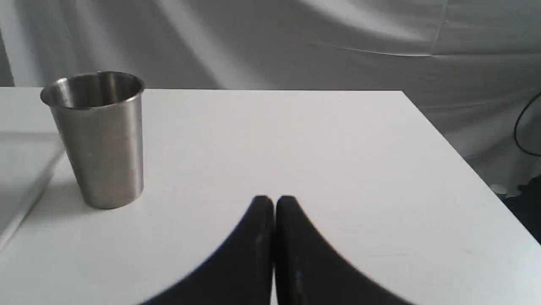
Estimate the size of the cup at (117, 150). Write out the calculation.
Actual size ≈ 13.3 cm
Opposite edges: (85, 74), (137, 197)
Size in pixels = √((137 − 85)² + (197 − 74)²) = 134 px
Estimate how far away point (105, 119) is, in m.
0.331
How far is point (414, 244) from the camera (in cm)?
37.8
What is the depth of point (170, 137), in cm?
51.2
